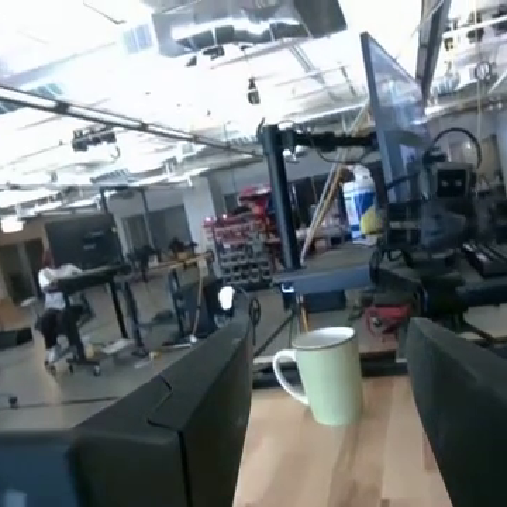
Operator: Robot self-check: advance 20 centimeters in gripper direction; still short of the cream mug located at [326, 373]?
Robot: Yep
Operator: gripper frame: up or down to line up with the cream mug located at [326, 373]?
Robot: Down
